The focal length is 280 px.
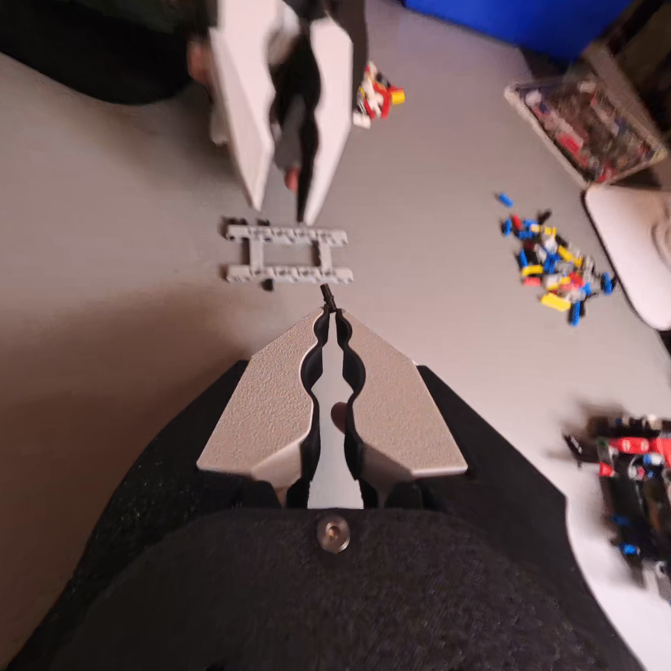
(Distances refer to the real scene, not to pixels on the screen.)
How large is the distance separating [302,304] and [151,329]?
9.4 centimetres

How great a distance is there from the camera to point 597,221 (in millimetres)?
298

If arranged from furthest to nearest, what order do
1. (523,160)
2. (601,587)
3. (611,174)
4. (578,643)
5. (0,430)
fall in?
(611,174) > (523,160) > (601,587) > (0,430) > (578,643)

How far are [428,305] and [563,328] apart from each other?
0.128 meters

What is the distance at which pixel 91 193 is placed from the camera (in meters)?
0.190

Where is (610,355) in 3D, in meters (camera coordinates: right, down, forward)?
(0.241, 0.017, 0.247)

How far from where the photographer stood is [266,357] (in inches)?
3.85

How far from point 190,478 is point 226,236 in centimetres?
17.6

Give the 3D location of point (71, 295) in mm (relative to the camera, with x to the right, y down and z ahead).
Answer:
(-156, -24, 167)

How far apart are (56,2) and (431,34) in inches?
15.08

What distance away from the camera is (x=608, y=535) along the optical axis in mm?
193

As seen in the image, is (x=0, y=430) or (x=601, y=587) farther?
(x=601, y=587)

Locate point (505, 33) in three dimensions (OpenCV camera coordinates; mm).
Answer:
(229, -406, 379)

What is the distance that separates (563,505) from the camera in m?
0.192

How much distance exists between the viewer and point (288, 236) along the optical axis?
8.17 inches

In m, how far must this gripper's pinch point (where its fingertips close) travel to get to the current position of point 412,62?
0.359

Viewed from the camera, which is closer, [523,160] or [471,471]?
[471,471]

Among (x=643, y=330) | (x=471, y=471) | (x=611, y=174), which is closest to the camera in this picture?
(x=471, y=471)

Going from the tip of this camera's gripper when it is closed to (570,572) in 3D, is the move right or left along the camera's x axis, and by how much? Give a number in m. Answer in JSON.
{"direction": "right", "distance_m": 0.040}

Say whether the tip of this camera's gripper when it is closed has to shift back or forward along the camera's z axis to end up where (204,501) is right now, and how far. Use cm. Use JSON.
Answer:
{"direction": "back", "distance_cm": 9.5}

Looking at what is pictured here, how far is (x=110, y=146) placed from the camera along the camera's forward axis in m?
0.205

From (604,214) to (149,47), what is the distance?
0.455 metres

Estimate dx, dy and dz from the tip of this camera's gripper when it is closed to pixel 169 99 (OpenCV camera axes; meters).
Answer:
(-0.136, -0.179, 0.078)

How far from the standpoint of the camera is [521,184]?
297 millimetres

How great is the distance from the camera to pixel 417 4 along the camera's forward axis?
0.355m

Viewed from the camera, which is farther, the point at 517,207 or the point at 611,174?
the point at 611,174
